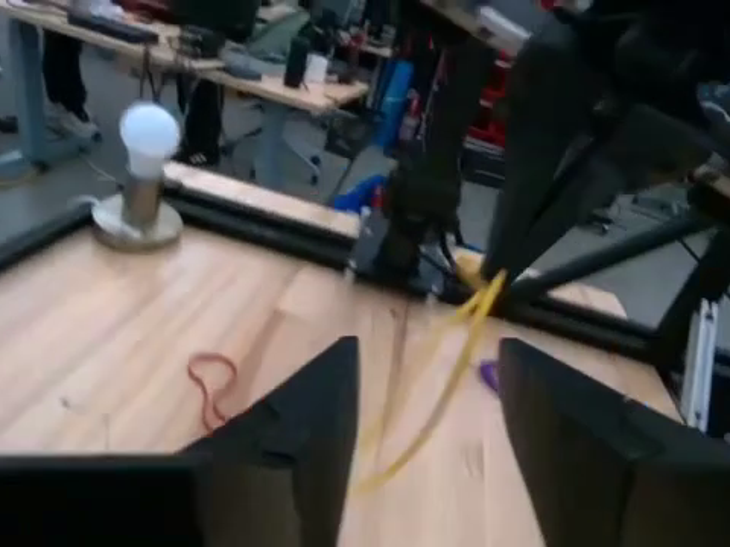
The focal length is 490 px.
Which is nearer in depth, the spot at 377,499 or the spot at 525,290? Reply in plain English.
Between the spot at 377,499 and the spot at 525,290, the lens is nearest to the spot at 377,499.
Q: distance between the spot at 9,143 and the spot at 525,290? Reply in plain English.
Taking depth into account, the spot at 9,143 and the spot at 525,290 are 119.3 inches apart.
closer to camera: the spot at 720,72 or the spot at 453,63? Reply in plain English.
Between the spot at 720,72 and the spot at 453,63, the lens is nearest to the spot at 720,72.
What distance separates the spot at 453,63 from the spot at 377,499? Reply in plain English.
Measured point to point, the spot at 453,63 and the spot at 377,499 are 15.6 inches apart.
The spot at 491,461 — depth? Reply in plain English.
The spot at 491,461 lies at roughly 16.5 inches from the camera.
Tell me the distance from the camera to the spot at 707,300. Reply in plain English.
The distance from the camera to the spot at 707,300 is 22.3 inches.
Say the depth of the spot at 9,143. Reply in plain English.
The spot at 9,143 lies at roughly 105.9 inches from the camera.
